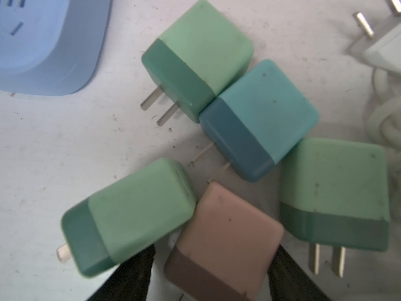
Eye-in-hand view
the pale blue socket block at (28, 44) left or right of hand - left
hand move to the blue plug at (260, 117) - 25 millimetres right, then 64 millimetres up, then 14 millimetres forward
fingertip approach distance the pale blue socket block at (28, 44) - 33 millimetres
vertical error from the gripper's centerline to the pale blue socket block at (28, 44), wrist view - 93 millimetres up
